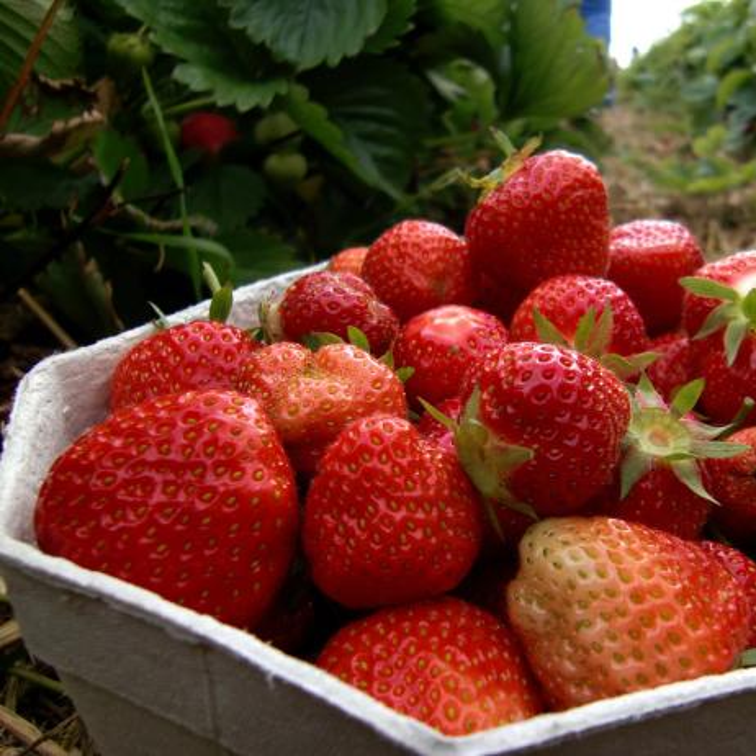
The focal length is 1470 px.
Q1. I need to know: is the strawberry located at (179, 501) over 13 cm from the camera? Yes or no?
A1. Yes.

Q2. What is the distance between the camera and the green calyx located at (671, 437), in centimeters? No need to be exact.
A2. That's 30 cm.

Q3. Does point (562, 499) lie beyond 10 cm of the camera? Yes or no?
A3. Yes.

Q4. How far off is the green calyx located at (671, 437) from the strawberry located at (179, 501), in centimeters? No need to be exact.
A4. Best guess: 10 cm.

